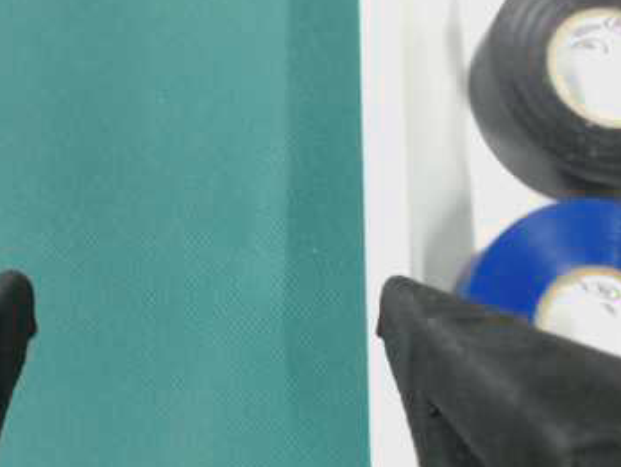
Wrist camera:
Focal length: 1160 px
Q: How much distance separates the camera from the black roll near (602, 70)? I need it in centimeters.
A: Around 35.7 centimeters.
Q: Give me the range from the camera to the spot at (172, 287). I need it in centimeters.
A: Around 31.1 centimeters.
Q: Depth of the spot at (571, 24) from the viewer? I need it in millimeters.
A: Around 337 millimeters.
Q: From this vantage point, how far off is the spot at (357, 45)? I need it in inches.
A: Around 13.6 inches.
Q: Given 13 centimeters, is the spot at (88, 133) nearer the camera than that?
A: No.
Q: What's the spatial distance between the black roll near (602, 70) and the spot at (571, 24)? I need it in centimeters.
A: Around 2.6 centimeters.
